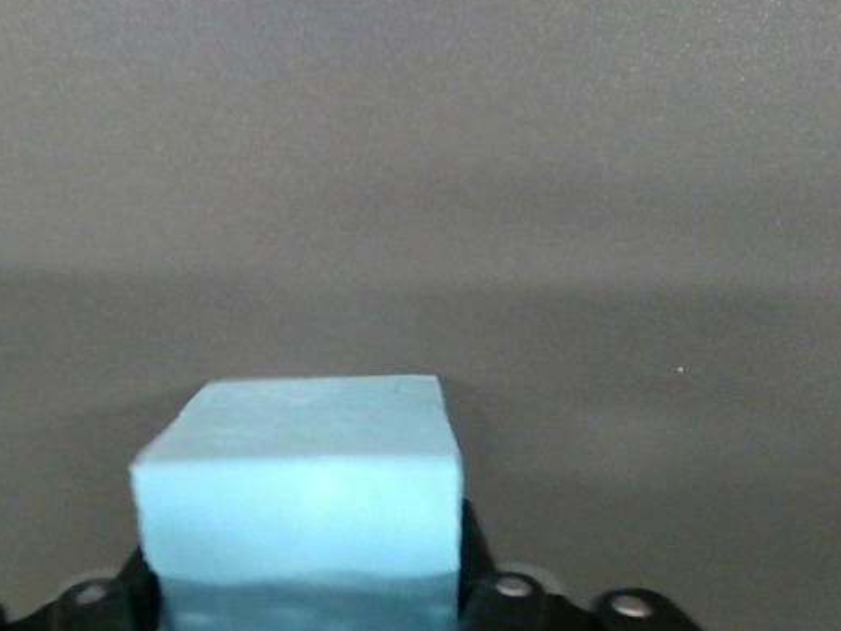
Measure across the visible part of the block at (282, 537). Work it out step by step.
True size ~ 6.1 cm
Opposite edges: (141, 537), (460, 537)
Size in the image = 460 - 141 = 319 px
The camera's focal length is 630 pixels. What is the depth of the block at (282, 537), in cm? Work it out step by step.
Distance from the camera = focal length * true size / size in the image = 630 * 6.1 / 319 = 12.0 cm
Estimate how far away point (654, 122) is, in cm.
15.5
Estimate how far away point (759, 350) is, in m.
0.169
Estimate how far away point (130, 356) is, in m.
0.176
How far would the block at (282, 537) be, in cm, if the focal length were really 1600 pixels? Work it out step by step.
Distance from the camera = focal length * true size / size in the image = 1600 * 6.1 / 319 = 30.6 cm
